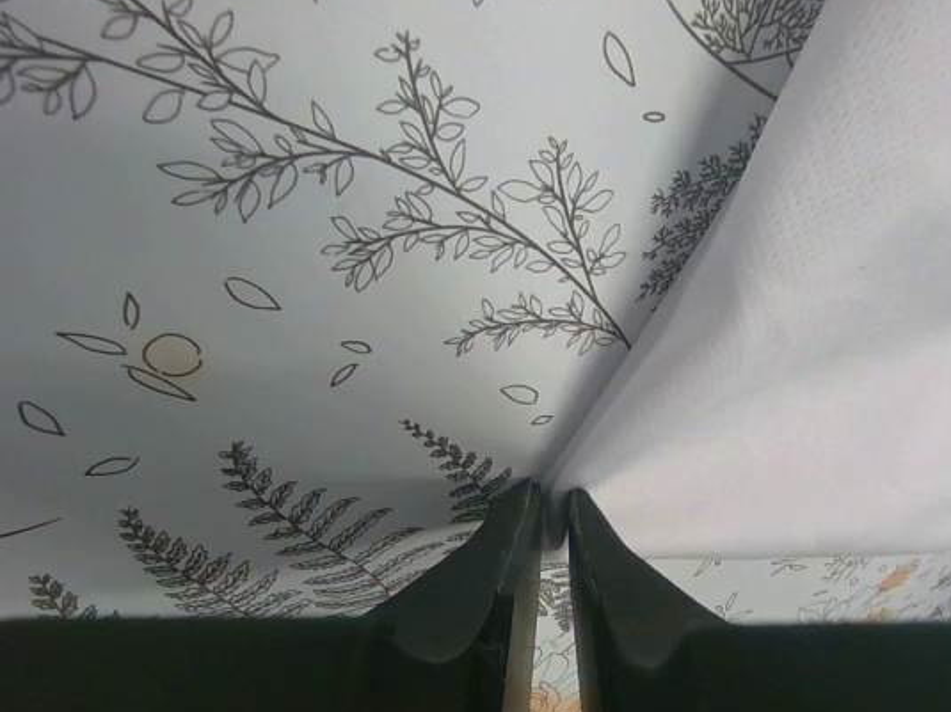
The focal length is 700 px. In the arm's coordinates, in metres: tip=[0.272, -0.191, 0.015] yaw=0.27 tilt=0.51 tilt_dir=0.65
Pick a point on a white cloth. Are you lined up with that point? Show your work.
White cloth: at (882, 364)
Going straight down, the gripper lands at: (544, 492)
Gap right in the image: about 0.083 m
Gap up in the image: about 0.013 m
Image right, in the arm's axes = (cos(yaw), sin(yaw)) = (cos(0.27), sin(0.27)) = (0.964, 0.267)
Image up, in the arm's axes = (-sin(yaw), cos(yaw)) = (-0.267, 0.964)
Move = gap right * image right + gap up * image up = 0.083 * (0.964, 0.267) + 0.013 * (-0.267, 0.964) = (0.077, 0.035) m
New position = tip + move = (0.272, -0.191) + (0.077, 0.035) = (0.349, -0.156) m
Distance to move = sqrt(0.077^2 + 0.035^2) = 0.085 m
Lined up (within 0.02 m)? 0.085 >= 0.02, so no
